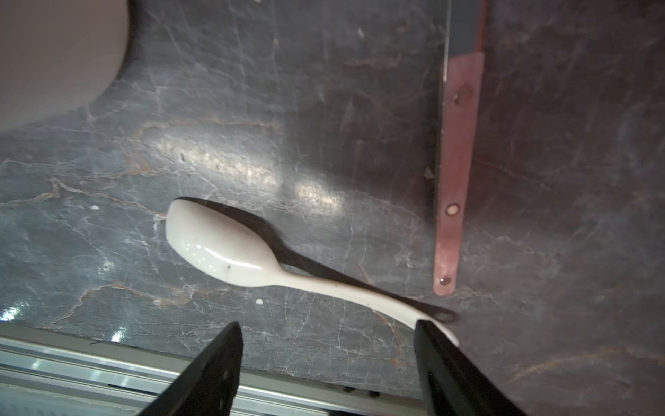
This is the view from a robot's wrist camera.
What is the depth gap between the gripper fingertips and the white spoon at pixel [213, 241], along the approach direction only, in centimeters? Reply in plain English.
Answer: Counting only the direction the gripper points, the white spoon at pixel [213, 241] is ahead of the jaw tips by 3.4 centimeters.
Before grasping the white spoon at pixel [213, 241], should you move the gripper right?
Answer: No.
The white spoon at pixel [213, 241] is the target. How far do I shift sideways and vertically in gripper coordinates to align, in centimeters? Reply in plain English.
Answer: Aligning the claw with the white spoon at pixel [213, 241] in the tool frame takes 5.9 centimeters left and 2.0 centimeters up.
